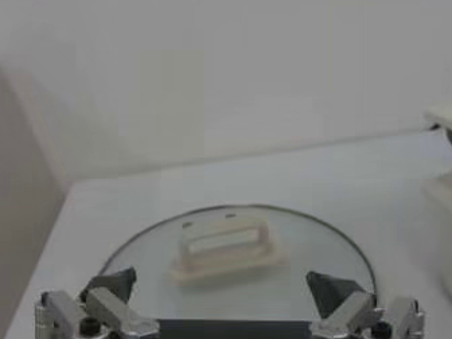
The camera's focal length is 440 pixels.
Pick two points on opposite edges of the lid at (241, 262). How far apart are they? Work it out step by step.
Actual size ≈ 28.0 cm
Endpoints: (106, 262), (367, 262)
Size in pixels = 367 - 106 = 261 px
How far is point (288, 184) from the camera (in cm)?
60.9
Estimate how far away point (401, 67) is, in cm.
66.8
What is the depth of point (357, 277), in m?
0.43
